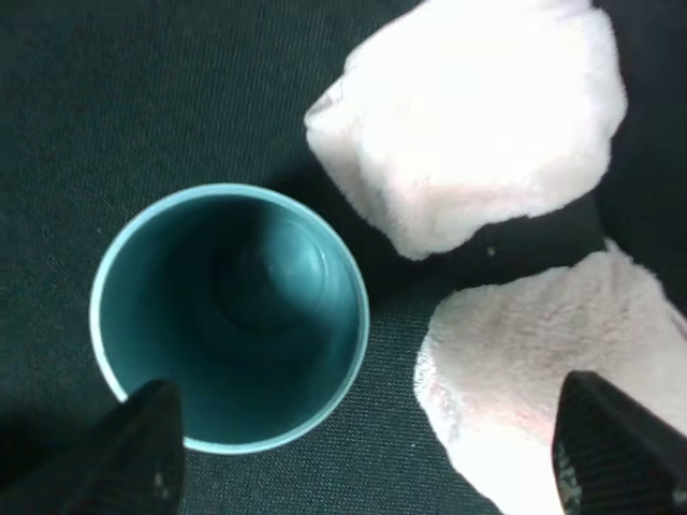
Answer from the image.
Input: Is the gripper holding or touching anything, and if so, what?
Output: The gripper does not appear to be holding anything.
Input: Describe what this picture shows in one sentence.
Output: A teal cup seen from above sits on a dark fabric surface beside two pieces of white cloth, with dark gripper fingers at the bottom edge.
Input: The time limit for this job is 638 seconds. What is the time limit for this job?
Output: 638 seconds
Input: From the camera's point of view, which is nearer: the point at column 607, row 206 or the point at column 557, row 279?
Output: The point at column 557, row 279
Input: Which is further off, the towel at column 472, row 119 or the point at column 310, row 158?
Output: The point at column 310, row 158
Input: Is the point at column 263, row 453 or the point at column 389, row 143 the nearer one?
Output: The point at column 389, row 143
Input: The point at column 389, row 143 and the towel at column 472, row 119: distance in centimetres?
Output: 2.7 cm
